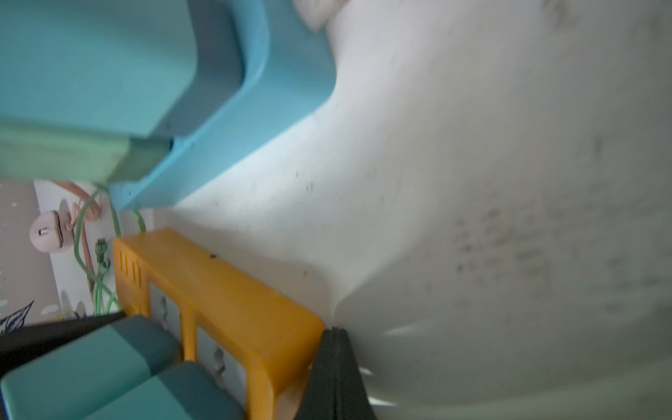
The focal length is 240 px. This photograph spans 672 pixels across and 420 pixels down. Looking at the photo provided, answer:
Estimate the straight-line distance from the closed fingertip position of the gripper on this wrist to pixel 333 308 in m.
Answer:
0.01

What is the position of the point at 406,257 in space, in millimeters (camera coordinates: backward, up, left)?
(-79, -15, -24)

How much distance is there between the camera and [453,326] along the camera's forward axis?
73 mm

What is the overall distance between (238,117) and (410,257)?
7.4cm

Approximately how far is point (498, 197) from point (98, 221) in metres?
0.40

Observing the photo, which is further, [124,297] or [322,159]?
[124,297]

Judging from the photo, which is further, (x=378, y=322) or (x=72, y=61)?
(x=378, y=322)

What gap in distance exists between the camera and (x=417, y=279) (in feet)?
0.26

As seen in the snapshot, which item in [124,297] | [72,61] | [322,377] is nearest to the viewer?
[72,61]

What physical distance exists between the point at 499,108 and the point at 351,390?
3.17 inches

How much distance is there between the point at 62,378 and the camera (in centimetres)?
9.3

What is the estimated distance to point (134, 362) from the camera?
0.10 metres

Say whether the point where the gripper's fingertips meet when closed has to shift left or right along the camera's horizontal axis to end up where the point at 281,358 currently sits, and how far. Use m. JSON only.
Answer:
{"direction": "left", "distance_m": 0.019}

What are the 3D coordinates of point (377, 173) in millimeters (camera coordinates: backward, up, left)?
(-81, 11, -15)

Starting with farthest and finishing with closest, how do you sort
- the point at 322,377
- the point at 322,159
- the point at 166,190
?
the point at 166,190 → the point at 322,159 → the point at 322,377

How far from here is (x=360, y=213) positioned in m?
0.09

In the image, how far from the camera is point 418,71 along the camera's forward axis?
0.230ft

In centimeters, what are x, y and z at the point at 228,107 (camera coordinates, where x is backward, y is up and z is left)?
(-7.5, 3.0, 3.4)

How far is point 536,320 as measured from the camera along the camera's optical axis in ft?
0.20

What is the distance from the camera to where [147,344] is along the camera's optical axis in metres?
0.11

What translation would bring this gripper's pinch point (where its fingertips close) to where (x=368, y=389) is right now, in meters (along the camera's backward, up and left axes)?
(0.002, -0.016, -0.013)

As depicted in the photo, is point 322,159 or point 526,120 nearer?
point 526,120

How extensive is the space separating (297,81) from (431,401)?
10.7 centimetres

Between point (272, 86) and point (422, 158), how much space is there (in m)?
0.05

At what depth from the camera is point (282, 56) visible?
66 millimetres

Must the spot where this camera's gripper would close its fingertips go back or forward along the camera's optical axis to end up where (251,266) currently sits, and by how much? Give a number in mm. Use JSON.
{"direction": "forward", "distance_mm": 31}

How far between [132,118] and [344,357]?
0.09 meters
